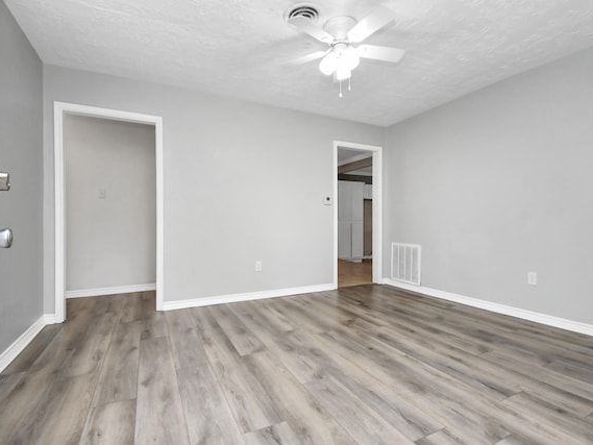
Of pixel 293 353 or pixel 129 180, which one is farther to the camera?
pixel 129 180

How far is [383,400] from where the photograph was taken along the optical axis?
1.59 m

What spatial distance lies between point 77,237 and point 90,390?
2654 millimetres

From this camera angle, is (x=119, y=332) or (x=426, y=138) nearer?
(x=119, y=332)

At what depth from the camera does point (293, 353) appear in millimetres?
2131

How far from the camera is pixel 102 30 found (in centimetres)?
226

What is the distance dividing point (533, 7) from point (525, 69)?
1.02 metres

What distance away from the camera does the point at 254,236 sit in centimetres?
364

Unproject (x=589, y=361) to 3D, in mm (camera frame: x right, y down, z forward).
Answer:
(2019, 956, 2026)

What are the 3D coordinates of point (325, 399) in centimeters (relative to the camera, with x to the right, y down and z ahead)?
(16, 97, 160)

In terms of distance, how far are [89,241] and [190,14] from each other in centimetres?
305

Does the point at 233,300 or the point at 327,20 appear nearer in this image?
the point at 327,20

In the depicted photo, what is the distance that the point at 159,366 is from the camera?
196 centimetres

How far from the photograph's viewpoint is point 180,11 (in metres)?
2.05

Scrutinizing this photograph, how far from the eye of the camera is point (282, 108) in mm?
3818

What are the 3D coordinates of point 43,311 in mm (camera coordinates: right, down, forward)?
(-2331, 815, 2692)

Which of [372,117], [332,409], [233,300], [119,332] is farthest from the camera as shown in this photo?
[372,117]

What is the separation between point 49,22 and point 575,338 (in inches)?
190

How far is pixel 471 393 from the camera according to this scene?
5.43 feet

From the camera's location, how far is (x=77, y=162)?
3.68 metres

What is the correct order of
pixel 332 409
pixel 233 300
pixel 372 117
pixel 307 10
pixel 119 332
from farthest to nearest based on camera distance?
1. pixel 372 117
2. pixel 233 300
3. pixel 119 332
4. pixel 307 10
5. pixel 332 409

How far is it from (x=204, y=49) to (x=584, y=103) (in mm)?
3290

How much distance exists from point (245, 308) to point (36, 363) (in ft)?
5.66
